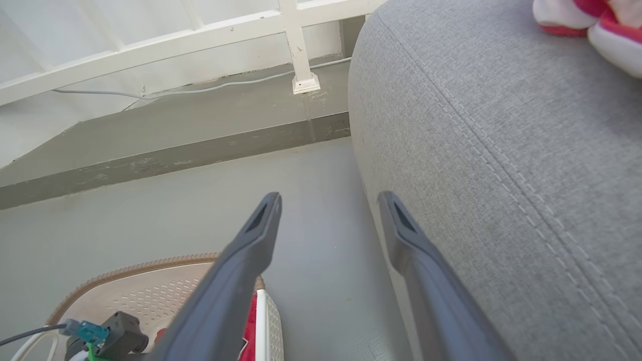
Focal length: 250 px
Work out whether the spot at pixel (104, 225) or the spot at pixel (471, 22) is the more distant one. Format: JSON Answer: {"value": "spot at pixel (104, 225)"}
distance camera the white railing located at (296, 45)
Use meters. A rough figure will do. Format: JSON Answer: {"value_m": 0.56}
Between the spot at pixel (156, 121) and the spot at pixel (573, 137), which is nearer the lens? Format: JSON Answer: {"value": "spot at pixel (573, 137)"}
Which object has the greater depth, the spot at pixel (254, 49) or the spot at pixel (594, 183)? Format: JSON Answer: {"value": "spot at pixel (254, 49)"}
Guess how far the spot at pixel (102, 104) is from the lens. Use meters. A rough figure will do. Format: JSON Answer: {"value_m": 0.73}
I'm wondering how far the spot at pixel (104, 225) is from the spot at pixel (594, 183). Use meters. A rough figure will do. Format: JSON Answer: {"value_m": 0.77}
